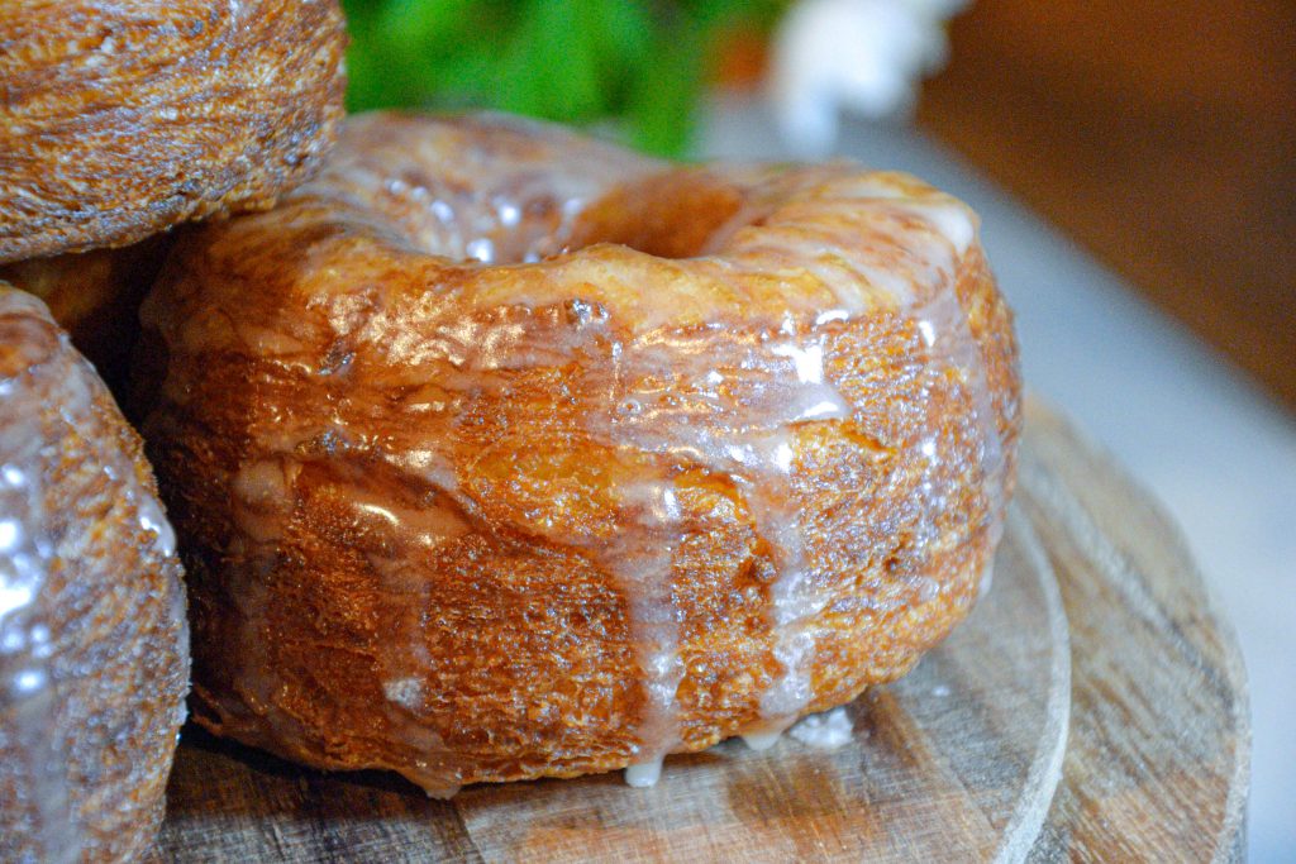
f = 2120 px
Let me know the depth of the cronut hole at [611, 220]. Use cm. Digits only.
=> 23.2
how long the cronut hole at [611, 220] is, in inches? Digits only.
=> 1.3
